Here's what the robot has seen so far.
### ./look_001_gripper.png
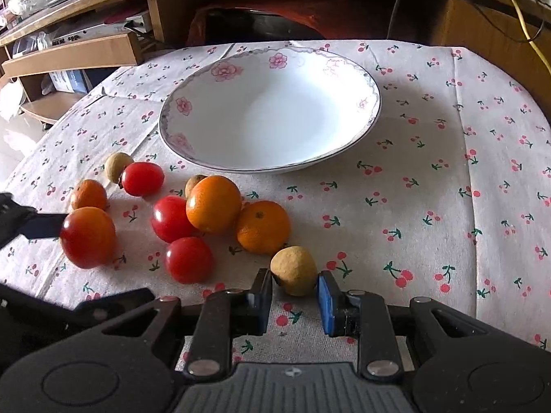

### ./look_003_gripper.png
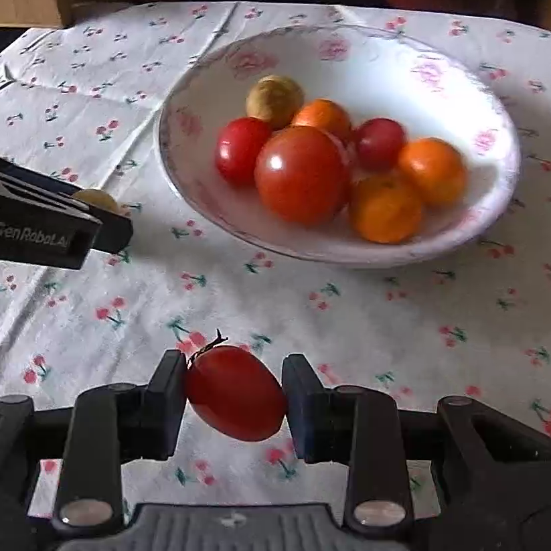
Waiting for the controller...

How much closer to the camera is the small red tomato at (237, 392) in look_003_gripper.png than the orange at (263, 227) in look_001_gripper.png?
42 mm.
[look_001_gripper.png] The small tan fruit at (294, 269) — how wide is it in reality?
About 21 mm.
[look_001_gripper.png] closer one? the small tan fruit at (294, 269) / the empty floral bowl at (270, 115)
The small tan fruit.
